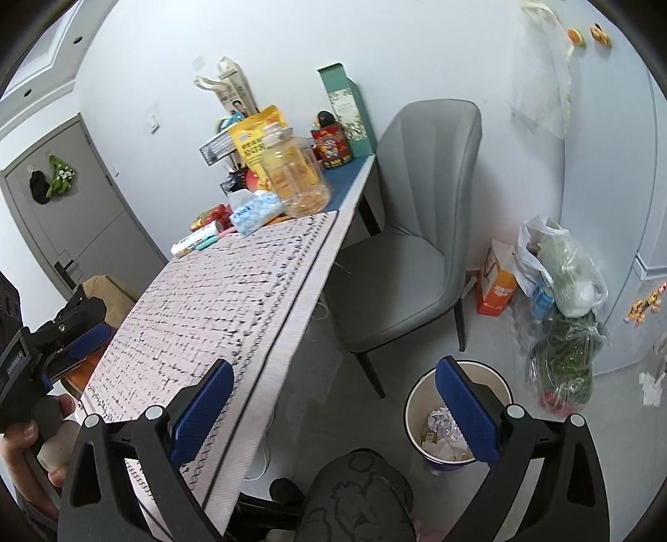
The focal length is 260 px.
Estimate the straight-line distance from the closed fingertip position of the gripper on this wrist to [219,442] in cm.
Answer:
22.6

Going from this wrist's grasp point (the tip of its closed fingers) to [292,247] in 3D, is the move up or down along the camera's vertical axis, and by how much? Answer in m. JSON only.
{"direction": "up", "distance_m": 0.112}

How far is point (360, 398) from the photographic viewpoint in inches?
38.53

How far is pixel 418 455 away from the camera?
0.731 meters

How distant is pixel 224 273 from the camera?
52.3cm

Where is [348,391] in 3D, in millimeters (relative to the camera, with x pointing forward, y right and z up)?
(1025, 61, -448)

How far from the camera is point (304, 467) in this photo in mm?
827

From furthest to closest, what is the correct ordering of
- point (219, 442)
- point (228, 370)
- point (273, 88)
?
point (273, 88)
point (219, 442)
point (228, 370)

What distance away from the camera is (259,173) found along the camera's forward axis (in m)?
0.703

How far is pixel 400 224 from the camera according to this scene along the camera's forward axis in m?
0.893

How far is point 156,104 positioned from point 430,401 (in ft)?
5.732

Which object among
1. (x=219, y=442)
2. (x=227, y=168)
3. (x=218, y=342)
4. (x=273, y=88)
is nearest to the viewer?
(x=219, y=442)

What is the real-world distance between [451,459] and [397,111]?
1082 mm

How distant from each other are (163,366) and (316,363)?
2.867 feet

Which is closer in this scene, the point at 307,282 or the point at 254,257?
the point at 307,282

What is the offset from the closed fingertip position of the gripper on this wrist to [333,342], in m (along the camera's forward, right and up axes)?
(1.110, -0.002, -0.240)

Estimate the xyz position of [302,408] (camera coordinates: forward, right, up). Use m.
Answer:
(1.034, -0.137, -0.540)

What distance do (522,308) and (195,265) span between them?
114.6 cm

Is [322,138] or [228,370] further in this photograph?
[322,138]

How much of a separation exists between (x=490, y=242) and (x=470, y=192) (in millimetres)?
637

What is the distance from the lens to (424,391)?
54.9 cm

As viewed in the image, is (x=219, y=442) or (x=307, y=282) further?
(x=307, y=282)

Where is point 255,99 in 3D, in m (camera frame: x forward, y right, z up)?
(0.789, -0.314, 0.746)

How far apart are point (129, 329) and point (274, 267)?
499 millimetres

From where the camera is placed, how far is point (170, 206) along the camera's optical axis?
54.04 inches

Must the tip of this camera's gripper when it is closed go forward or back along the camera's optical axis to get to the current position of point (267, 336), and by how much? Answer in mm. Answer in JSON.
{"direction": "forward", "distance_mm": 209}

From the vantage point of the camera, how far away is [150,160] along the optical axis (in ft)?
3.691
